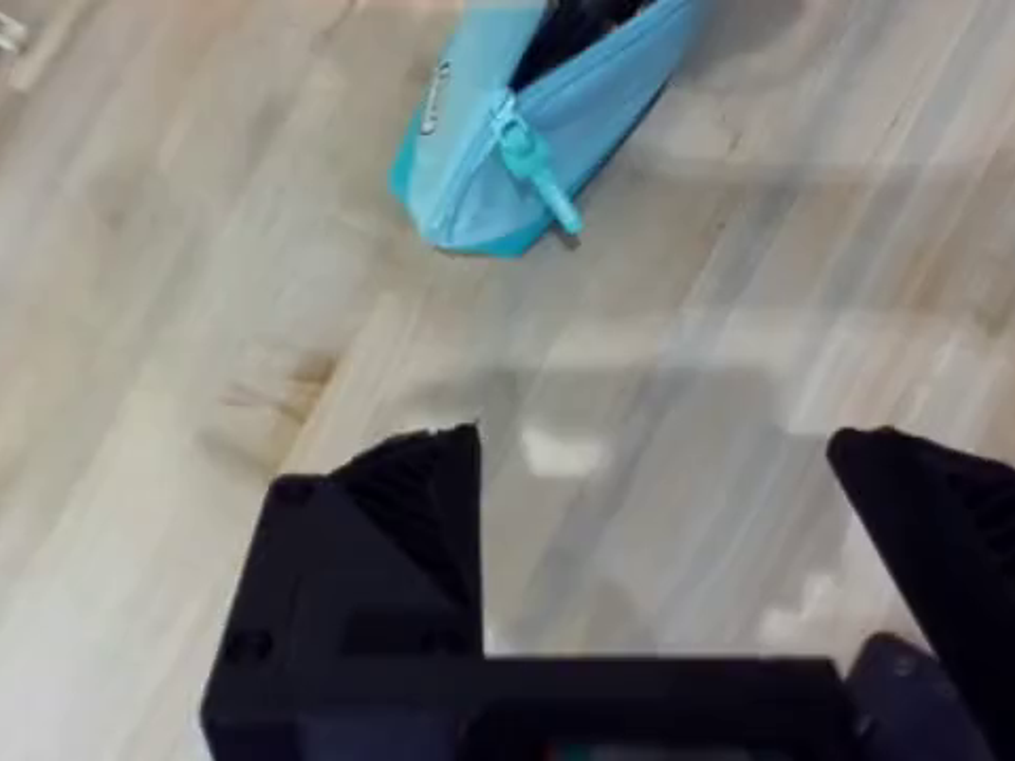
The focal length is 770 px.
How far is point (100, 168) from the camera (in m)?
0.416
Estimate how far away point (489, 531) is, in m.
0.386
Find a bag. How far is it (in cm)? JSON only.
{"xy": [533, 108], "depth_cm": 30.1}
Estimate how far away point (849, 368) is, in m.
0.373
